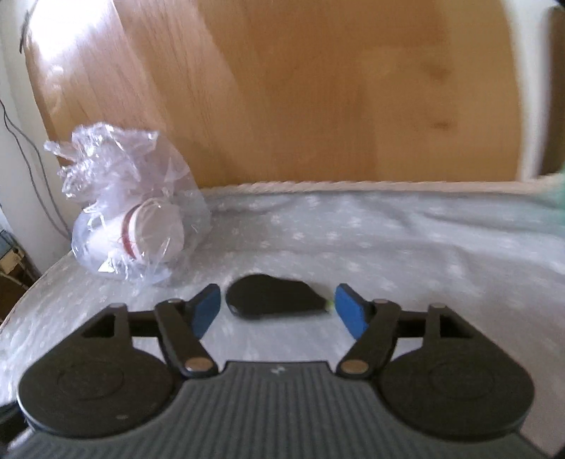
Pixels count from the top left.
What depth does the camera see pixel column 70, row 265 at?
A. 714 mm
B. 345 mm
B. 345 mm
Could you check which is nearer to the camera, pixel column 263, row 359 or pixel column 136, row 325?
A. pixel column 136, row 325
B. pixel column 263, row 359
A. pixel column 136, row 325
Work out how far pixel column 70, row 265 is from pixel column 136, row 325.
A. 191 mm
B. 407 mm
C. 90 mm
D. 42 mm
B. 407 mm
